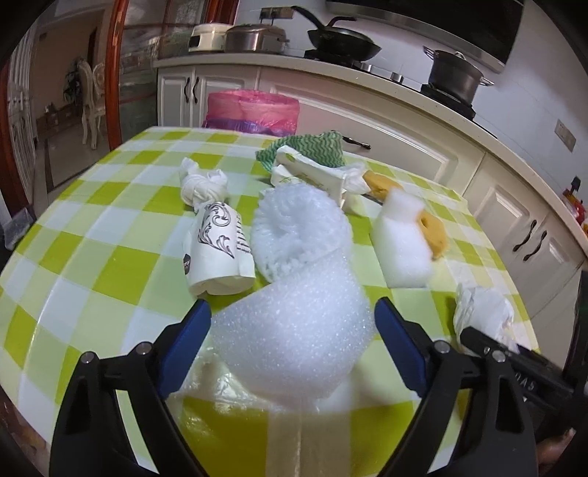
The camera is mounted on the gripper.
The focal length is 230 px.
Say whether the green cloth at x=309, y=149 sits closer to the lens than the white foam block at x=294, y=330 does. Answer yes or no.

No.

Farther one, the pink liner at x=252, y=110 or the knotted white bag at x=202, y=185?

The pink liner.

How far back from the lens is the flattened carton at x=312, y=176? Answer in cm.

22.8 centimeters.

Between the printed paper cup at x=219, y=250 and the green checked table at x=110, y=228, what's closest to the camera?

The printed paper cup.

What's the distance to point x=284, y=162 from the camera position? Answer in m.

0.239 meters.

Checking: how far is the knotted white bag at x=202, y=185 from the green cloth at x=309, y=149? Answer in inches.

5.7 inches.

